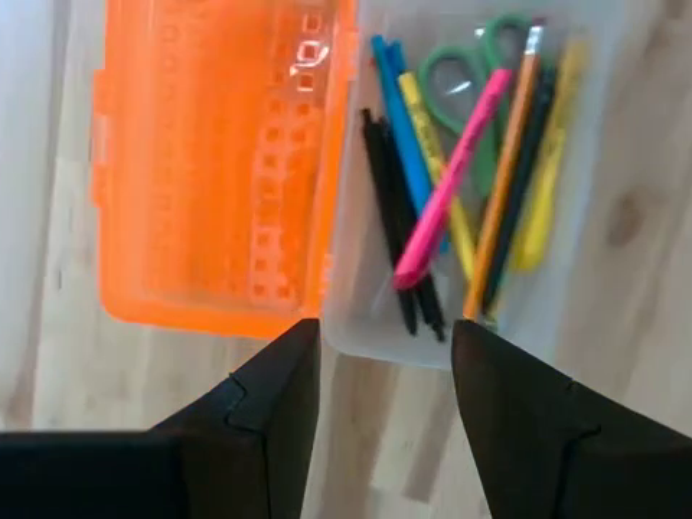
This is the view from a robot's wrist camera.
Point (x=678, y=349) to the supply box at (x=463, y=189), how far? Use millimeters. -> 169 mm.
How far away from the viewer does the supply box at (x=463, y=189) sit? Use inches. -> 11.0 in.
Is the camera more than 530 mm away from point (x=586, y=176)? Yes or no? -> No.
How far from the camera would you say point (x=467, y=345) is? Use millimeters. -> 92 mm.
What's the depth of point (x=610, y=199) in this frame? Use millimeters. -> 279 mm.
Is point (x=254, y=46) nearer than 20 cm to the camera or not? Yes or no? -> No.
